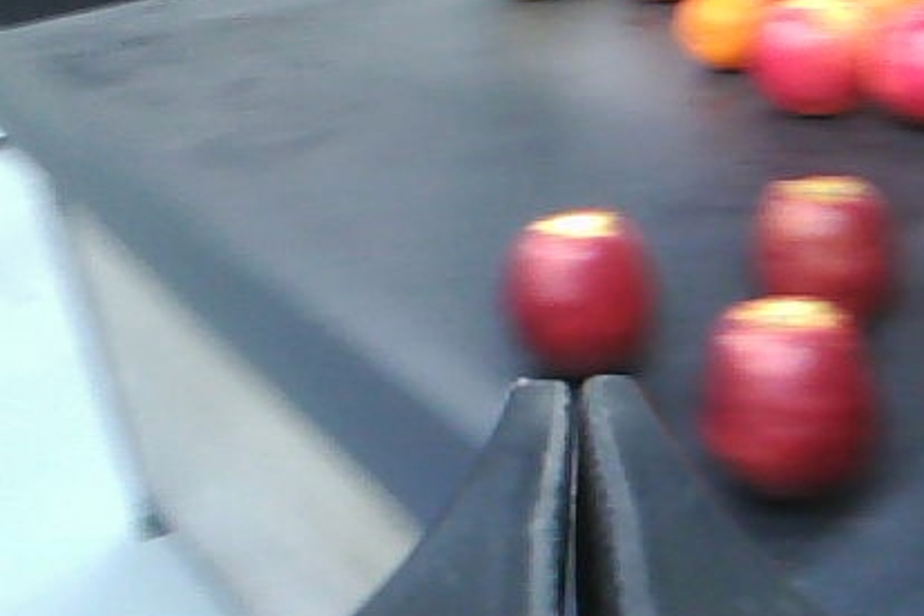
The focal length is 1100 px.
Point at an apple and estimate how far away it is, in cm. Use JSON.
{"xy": [579, 282], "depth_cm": 54.3}
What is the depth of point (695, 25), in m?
0.97
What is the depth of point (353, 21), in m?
1.19
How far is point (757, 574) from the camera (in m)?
0.08
